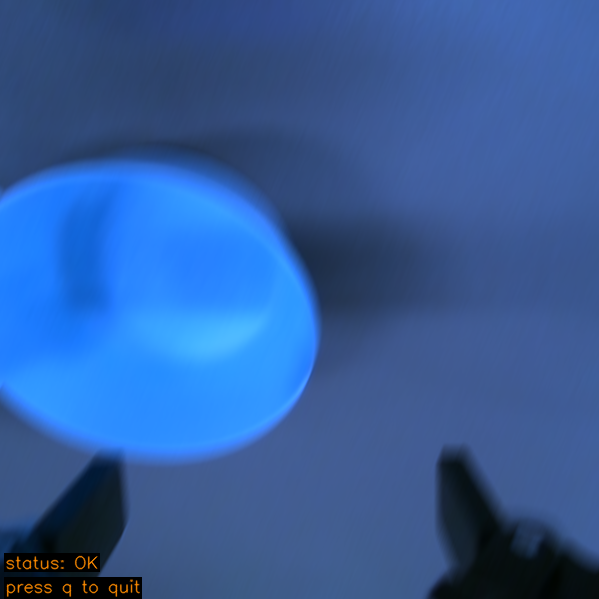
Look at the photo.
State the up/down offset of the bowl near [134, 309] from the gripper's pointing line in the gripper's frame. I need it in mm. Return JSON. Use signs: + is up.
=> {"up_mm": 35}
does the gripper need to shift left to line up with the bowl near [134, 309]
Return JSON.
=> {"answer": true}
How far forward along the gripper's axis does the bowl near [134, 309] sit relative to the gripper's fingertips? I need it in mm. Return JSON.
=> {"answer_mm": 71}
